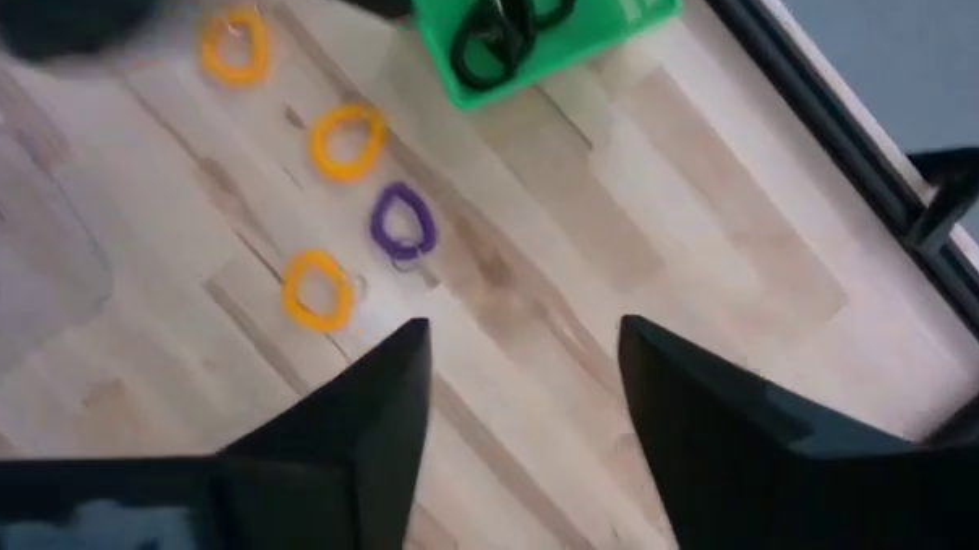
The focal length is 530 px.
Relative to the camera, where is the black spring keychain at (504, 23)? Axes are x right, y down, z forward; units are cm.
(1.3, -15.5, 35.1)

